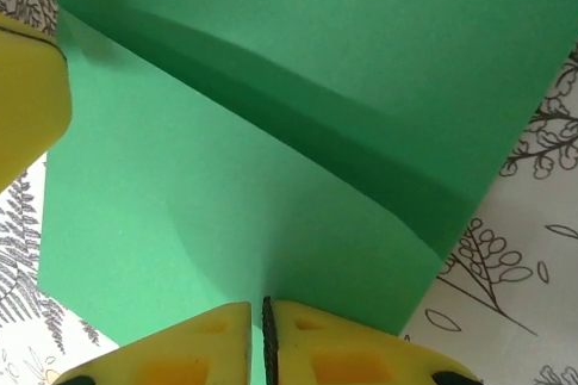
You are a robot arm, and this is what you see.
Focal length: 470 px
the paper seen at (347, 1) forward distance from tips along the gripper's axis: 1 cm.
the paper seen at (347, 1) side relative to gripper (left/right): Right.
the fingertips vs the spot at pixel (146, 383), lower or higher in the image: Higher.
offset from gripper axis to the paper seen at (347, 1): Right: 1 cm / up: 6 cm.
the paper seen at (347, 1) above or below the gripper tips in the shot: Above.
